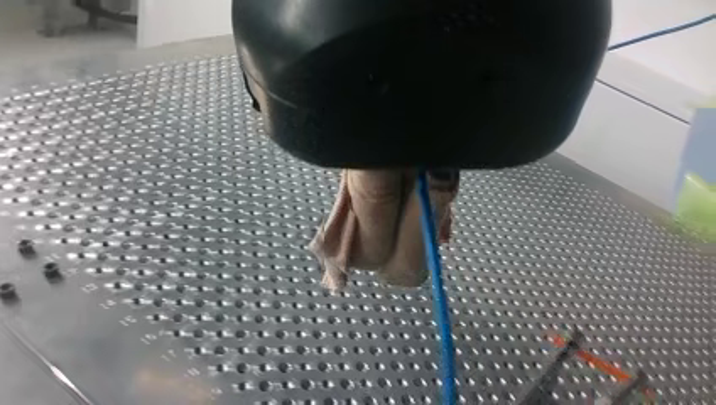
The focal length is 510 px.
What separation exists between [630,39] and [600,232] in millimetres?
736

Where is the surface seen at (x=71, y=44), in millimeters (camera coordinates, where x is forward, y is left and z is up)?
(2013, 1143, 681)

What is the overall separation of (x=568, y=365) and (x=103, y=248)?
388 millimetres

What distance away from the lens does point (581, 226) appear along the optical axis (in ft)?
2.125

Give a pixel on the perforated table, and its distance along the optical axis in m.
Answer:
(171, 210), 0.446 m

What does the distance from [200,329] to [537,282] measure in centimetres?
33.5

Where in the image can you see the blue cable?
[443,323]

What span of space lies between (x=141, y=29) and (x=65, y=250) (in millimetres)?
1748

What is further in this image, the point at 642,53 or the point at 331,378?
the point at 642,53

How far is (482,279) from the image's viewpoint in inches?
19.60

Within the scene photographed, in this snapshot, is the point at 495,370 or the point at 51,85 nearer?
the point at 495,370

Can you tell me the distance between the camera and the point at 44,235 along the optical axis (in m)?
0.382

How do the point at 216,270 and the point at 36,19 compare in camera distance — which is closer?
the point at 216,270

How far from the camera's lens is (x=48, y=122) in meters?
0.491

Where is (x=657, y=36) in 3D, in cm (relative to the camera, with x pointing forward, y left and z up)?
(113.8, -65.1, 40.4)

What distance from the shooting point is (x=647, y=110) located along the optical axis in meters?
1.123

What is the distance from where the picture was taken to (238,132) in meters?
0.581

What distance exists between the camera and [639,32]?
116.3 centimetres

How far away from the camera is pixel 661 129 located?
1107 mm
